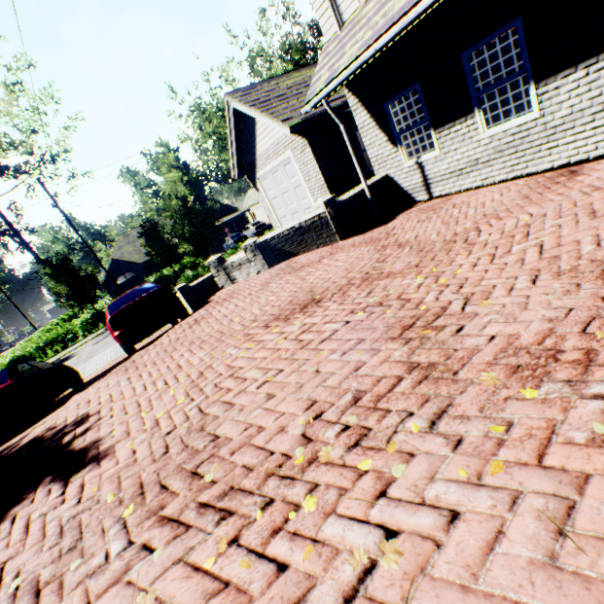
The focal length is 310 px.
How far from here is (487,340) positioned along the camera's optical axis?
8.57 ft

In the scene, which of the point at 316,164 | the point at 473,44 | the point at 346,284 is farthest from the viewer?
the point at 316,164

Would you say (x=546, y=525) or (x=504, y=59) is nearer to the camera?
(x=546, y=525)

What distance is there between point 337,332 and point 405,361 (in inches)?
43.5

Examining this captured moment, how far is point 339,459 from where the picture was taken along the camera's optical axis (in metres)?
2.18

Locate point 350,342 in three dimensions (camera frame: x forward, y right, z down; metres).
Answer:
(3.46, 0.54, 0.46)

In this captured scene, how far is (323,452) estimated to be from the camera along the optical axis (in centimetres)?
226

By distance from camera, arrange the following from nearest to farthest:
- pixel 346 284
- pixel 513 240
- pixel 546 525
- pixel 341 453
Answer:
pixel 546 525
pixel 341 453
pixel 513 240
pixel 346 284

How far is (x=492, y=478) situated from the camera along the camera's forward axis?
1672 millimetres

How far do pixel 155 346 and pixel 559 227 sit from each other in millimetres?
7499

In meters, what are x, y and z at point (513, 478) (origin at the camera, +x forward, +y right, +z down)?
(1.63, 1.11, 0.93)

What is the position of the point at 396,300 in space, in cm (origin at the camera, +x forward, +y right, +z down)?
(392, 119, -2)

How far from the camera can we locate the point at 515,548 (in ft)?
4.54

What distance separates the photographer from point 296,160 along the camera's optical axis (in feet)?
37.5

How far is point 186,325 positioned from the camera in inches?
292

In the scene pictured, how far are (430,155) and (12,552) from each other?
9405 mm

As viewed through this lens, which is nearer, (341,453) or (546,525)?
(546,525)

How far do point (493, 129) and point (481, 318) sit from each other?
17.6 feet

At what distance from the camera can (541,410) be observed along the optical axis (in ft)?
6.21

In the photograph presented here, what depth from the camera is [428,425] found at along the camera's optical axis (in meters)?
2.13

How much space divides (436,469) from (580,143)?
6524 millimetres

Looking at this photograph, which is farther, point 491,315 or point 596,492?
point 491,315

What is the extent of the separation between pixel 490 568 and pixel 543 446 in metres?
0.71
